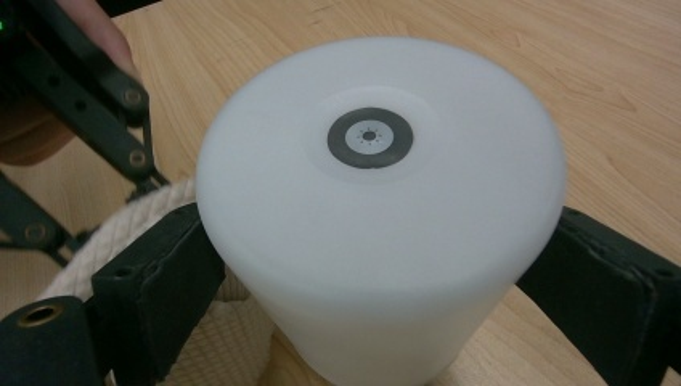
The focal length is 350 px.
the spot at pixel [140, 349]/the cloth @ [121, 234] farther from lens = The cloth @ [121, 234]
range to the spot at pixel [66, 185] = 249 millimeters
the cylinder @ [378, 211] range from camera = 63 millimeters
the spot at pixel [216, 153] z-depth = 75 millimeters
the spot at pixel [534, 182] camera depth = 66 millimeters
